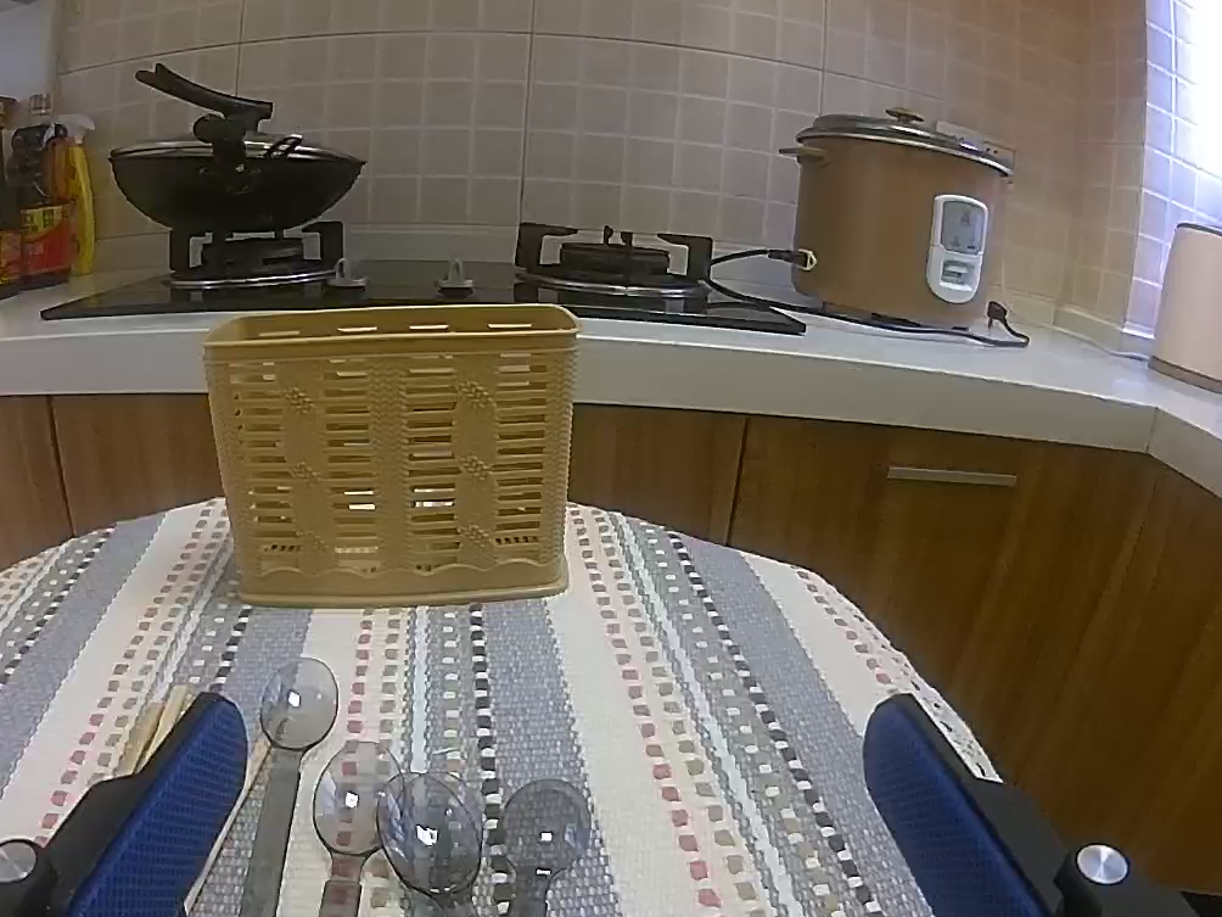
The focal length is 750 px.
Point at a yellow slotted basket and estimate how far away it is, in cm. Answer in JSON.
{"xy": [388, 451], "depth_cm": 35.2}
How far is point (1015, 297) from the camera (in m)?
1.117
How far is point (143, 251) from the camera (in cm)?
101.6
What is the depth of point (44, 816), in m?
0.226
